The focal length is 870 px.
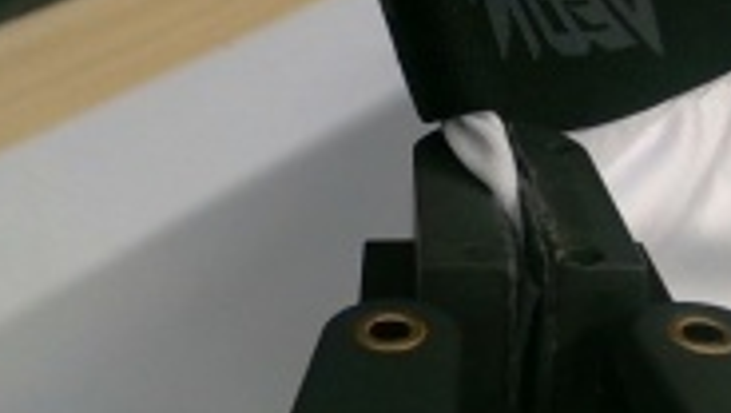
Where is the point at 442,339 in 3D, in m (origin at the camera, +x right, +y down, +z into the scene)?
(0.006, 0.011, 0.071)

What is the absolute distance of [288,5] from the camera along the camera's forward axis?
1.593 ft

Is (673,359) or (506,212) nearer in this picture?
(673,359)

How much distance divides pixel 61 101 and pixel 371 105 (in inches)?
5.84

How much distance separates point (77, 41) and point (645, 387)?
0.428 meters

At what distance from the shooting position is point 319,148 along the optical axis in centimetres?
39.1

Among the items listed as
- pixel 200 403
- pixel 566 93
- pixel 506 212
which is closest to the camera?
pixel 506 212

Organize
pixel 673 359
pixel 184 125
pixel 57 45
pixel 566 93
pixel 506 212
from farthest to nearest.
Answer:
pixel 57 45
pixel 184 125
pixel 566 93
pixel 506 212
pixel 673 359

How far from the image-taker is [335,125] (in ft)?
1.312

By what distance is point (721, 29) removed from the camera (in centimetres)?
16.7

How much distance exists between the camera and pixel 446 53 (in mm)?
97

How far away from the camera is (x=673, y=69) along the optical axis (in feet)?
0.534

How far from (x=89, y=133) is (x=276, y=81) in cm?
8.9

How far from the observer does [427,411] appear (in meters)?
0.063

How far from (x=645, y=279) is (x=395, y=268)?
0.086 feet

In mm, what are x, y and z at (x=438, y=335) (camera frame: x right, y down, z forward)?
(6, 11, 72)

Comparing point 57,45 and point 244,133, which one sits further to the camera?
point 57,45

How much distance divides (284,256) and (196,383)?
0.062 m

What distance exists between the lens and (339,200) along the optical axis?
37.1 cm

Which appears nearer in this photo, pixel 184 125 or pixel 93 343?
pixel 93 343

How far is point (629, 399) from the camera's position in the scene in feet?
0.226

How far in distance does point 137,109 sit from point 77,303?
0.345ft

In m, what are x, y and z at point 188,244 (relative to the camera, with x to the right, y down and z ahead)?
(-0.070, 0.014, 0.351)
